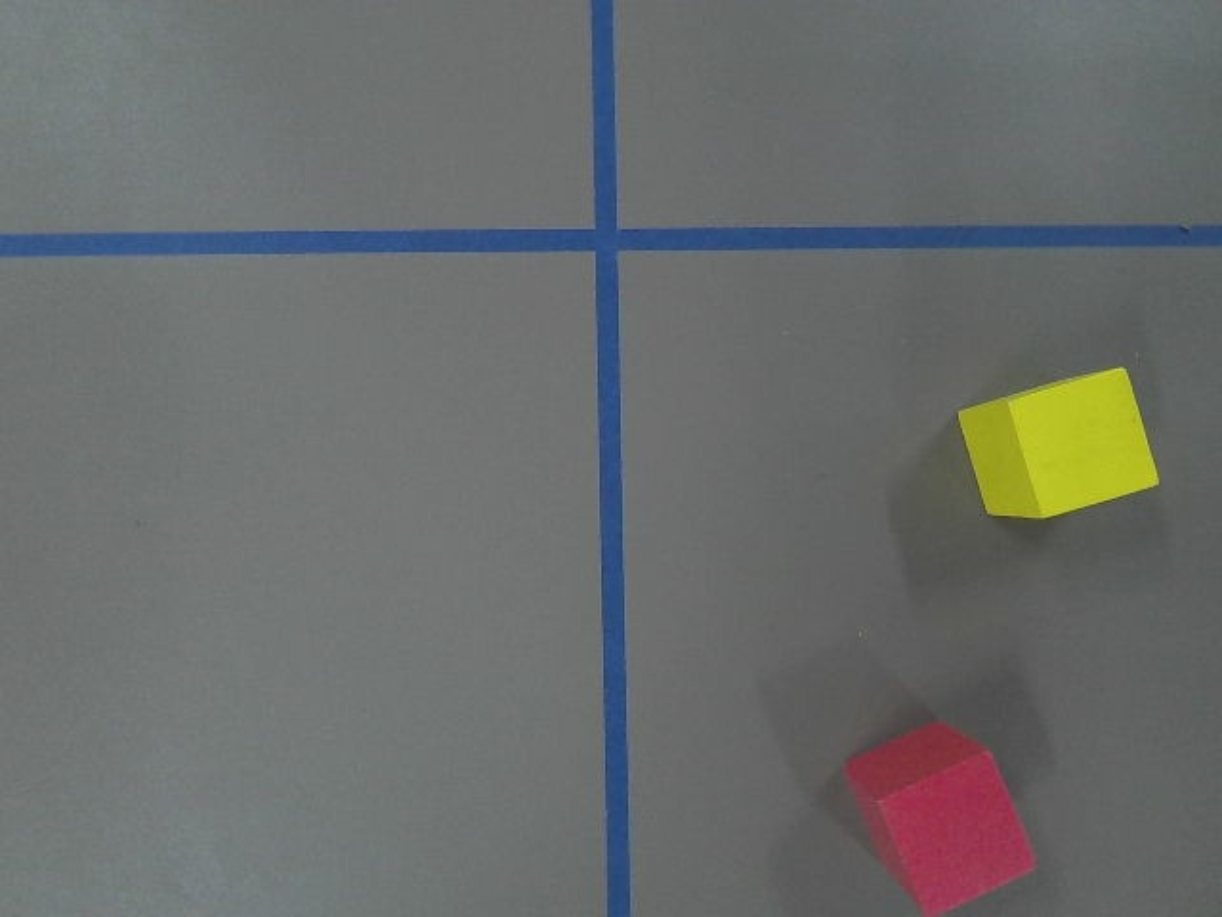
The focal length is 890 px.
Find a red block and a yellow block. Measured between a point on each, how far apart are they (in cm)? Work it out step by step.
Red block: at (930, 793), depth ≈ 34.7 cm
Yellow block: at (1058, 447), depth ≈ 35.0 cm
Gap in the image plane ≈ 14.5 cm
Depth gap = 35.0 − 34.7 = 0.3 cm
Distance = √(gap in the image plane² + depth gap²) = √(14.5² + 0.3²) = 14.5 cm
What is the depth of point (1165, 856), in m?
0.399
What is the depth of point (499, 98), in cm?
39.6
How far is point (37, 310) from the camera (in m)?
0.387
